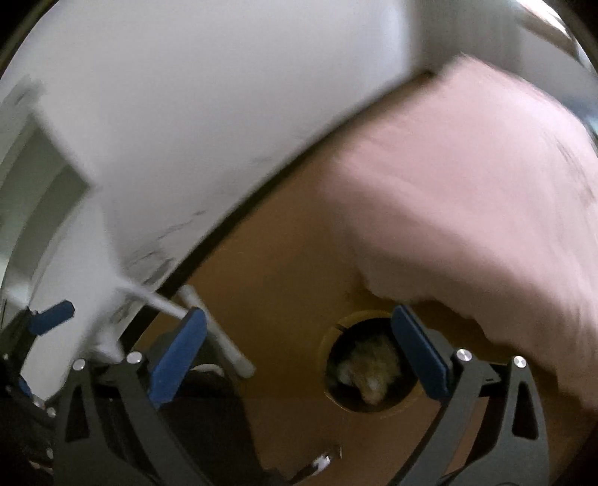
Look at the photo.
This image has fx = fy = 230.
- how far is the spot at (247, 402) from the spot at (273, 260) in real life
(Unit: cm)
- 51.8cm
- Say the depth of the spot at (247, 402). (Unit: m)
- 0.598m
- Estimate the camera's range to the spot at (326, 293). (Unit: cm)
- 72.4cm
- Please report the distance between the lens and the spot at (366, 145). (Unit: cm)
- 44.9cm
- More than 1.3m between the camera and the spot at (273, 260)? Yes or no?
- no
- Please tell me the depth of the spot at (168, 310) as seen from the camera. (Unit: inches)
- 26.9in
